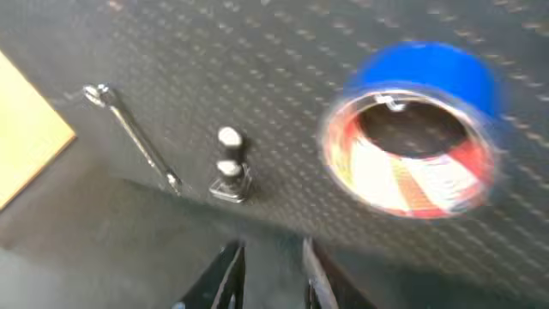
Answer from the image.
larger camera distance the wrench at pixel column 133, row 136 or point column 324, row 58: wrench at pixel column 133, row 136
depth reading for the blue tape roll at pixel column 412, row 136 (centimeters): 19.3
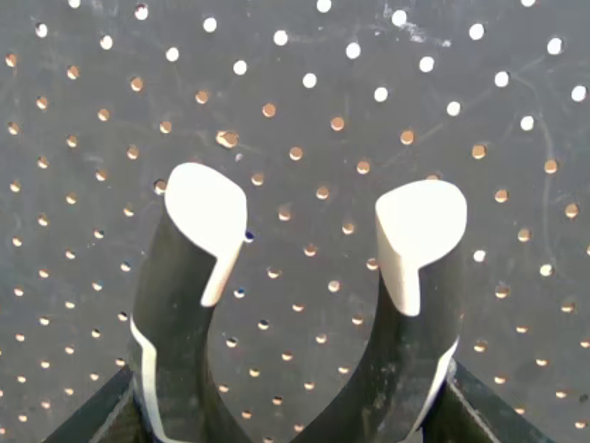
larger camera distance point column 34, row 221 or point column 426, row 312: point column 34, row 221
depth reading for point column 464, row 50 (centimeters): 16.3
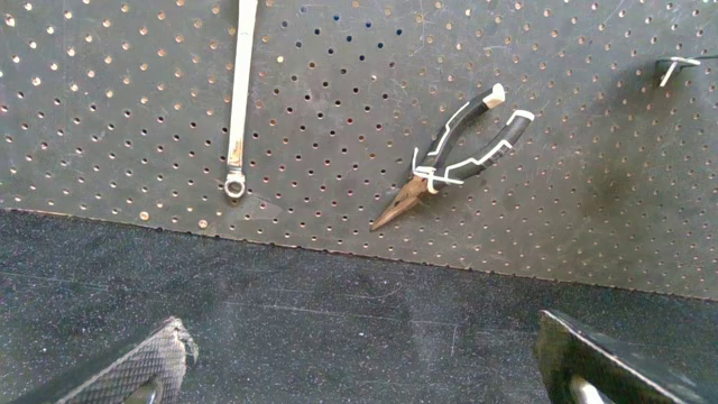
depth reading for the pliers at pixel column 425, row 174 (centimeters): 32.0
